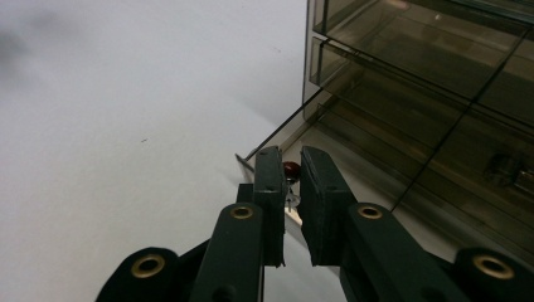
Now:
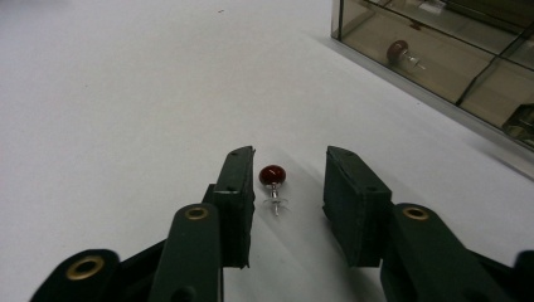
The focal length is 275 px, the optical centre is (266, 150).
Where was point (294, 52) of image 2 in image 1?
[209, 197]
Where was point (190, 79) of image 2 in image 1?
[108, 232]
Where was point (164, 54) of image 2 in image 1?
[84, 197]
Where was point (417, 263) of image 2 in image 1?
on the gripper
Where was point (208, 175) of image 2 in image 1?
out of view
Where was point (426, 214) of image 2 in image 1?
on the gripper
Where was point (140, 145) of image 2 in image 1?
out of view
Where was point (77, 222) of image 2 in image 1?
out of view
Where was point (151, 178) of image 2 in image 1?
out of view
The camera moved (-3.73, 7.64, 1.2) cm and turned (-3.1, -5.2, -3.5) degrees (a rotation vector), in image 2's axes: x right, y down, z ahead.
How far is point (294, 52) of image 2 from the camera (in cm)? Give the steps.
Same point in image 1: (209, 197)
Lens distortion: small
Without the rotation = (209, 197) rotated by (3.1, 5.2, 3.5) degrees = (233, 179)
Parallax in y = 179 - 52 = 127 px
Pixels from centre = 179 - 150 = 29 px
Depth = (focal length * move down - pixels from centre * move ahead) / parallax = (275 * 7.64 - 29 * 1.2) / 127 = (2101 - 34.8) / 127 = 2066.2 / 127 = 16.3 cm
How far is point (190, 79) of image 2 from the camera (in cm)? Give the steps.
Same point in image 1: (108, 232)
Lens distortion: small
Without the rotation = (108, 232) rotated by (3.1, 5.2, 3.5) degrees = (138, 204)
Parallax in y = 204 - 79 = 125 px
Pixels from centre = 204 - 150 = 54 px
Depth = (focal length * move down - pixels from centre * move ahead) / parallax = (275 * 7.64 - 54 * 1.2) / 125 = (2101 - 64.8) / 125 = 2036.2 / 125 = 16.3 cm
